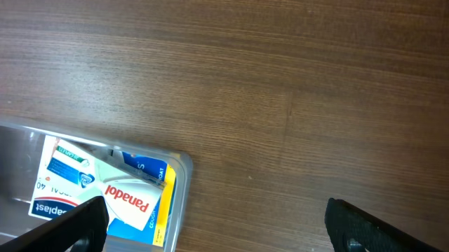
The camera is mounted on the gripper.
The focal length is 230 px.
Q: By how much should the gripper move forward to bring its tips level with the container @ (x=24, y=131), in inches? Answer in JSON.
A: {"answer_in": 8.0}
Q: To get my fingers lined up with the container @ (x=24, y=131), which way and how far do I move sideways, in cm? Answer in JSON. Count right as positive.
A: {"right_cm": -27.4}
